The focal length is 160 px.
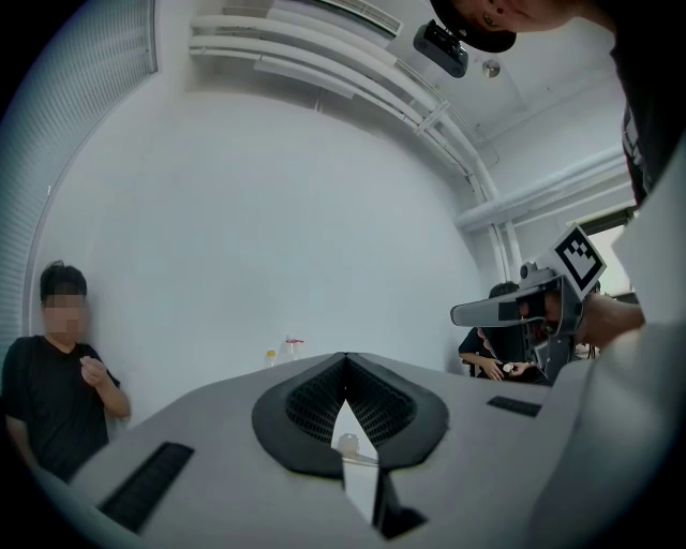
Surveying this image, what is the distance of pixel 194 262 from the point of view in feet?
1.41

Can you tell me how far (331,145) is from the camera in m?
0.66

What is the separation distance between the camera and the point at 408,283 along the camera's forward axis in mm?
932

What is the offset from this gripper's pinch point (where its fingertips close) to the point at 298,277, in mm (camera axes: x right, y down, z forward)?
(-182, -42, 504)

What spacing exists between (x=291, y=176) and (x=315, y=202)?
0.478ft

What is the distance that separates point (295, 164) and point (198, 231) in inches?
17.65

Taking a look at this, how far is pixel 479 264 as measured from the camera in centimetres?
158.0

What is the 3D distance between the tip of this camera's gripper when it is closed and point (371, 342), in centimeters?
77.3

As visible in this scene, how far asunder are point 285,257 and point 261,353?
37.7 cm

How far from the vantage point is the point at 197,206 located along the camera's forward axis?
16.57 inches

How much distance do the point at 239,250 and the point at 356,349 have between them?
2.204 ft

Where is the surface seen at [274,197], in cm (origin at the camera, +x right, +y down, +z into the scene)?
(-25.9, -29.0, 55.4)

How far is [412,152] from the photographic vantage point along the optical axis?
0.95 meters

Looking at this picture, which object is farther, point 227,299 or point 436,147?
point 436,147

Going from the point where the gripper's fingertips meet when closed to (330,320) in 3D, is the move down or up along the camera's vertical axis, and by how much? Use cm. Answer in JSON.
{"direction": "down", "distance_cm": 14.6}

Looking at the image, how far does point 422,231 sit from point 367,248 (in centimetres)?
49.6

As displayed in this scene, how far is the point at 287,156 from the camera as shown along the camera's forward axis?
1.846ft

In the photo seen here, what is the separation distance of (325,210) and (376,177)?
0.39 meters

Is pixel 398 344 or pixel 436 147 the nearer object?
pixel 398 344

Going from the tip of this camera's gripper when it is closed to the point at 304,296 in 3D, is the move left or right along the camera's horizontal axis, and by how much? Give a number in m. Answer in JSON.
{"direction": "left", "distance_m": 0.160}

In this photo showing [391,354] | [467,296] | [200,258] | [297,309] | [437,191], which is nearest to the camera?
[200,258]

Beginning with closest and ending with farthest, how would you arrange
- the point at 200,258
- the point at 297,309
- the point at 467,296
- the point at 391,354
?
the point at 200,258 → the point at 297,309 → the point at 391,354 → the point at 467,296

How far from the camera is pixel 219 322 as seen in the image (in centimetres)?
47.4

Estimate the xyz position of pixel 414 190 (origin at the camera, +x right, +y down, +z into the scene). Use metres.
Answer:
(0.467, -0.555, 0.950)

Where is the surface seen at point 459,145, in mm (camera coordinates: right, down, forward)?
(1025, -1144, 1022)

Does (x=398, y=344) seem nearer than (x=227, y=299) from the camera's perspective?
No

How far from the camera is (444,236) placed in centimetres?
114.1
